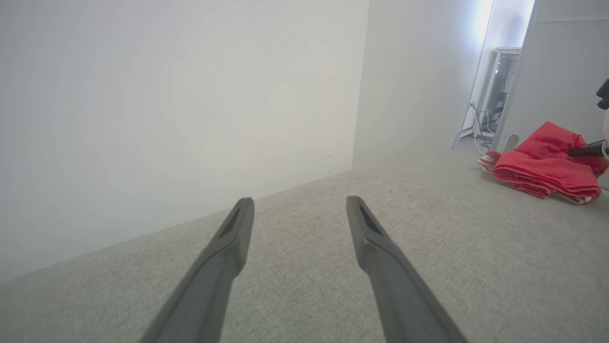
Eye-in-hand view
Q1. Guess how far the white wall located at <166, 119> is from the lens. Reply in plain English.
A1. Estimated at 38.1 cm.

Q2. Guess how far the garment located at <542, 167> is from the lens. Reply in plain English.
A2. Estimated at 34.4 cm.

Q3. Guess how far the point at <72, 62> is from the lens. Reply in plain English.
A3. Estimated at 28.8 cm.

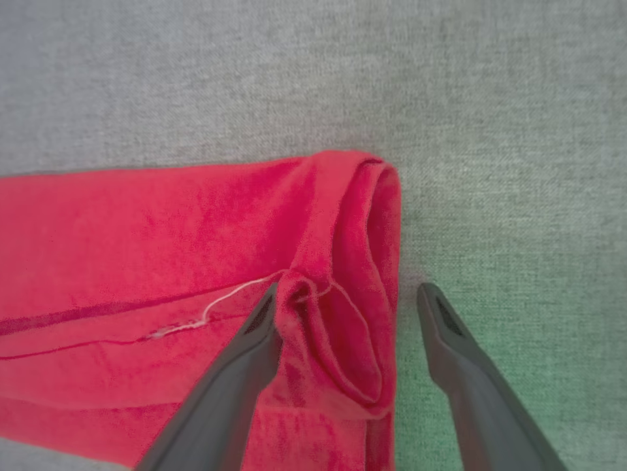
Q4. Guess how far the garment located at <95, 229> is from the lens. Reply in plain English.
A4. Estimated at 12.8 cm.

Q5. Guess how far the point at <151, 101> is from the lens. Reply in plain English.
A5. Estimated at 13.2 cm.

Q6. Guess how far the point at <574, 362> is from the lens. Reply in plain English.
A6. Estimated at 9.2 cm.

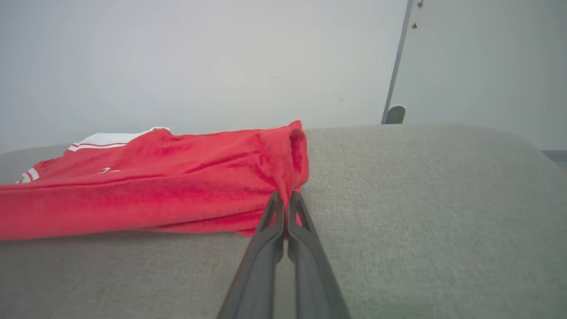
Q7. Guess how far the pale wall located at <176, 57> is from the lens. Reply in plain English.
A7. Estimated at 46.3 cm.

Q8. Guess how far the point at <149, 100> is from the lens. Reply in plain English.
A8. Estimated at 53.9 cm.

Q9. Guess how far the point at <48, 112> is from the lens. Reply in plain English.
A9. Estimated at 58.3 cm.

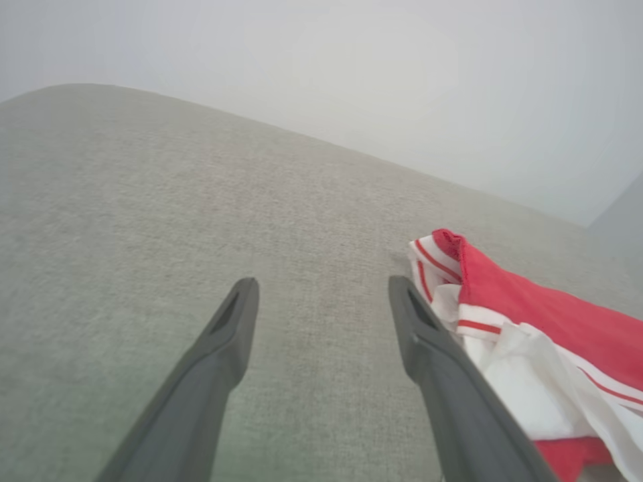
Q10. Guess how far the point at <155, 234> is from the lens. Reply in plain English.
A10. Estimated at 21.5 cm.

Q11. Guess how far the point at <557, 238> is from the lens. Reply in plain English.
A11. Estimated at 37.5 cm.

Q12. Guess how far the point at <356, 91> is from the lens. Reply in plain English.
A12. Estimated at 55.3 cm.

